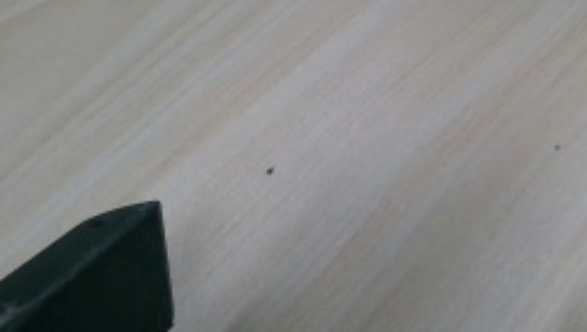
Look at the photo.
how far away is pixel (x=459, y=129) from pixel (x=556, y=277)
[centimetres] Digits only. 4.3
how far away is pixel (x=301, y=8) from pixel (x=331, y=301)
[centimetres] Digits only. 8.7
how far away is pixel (x=304, y=166) from pixel (x=517, y=115)
[centimetres] Digits only. 5.6
Which is farther from the spot the photo was taken from, pixel (x=517, y=115) or pixel (x=556, y=277)? pixel (x=517, y=115)
What's the camera depth reading for pixel (x=304, y=166) in centimetres? Digits only. 12.9
What distance separates pixel (x=301, y=8) from the camera in centimetres? Digits only. 15.6
How far back from the lens is pixel (x=459, y=129) in centimetres? Digits only. 12.9
How far does the camera sit from pixel (x=542, y=56) in centimetres? Digits only. 13.7
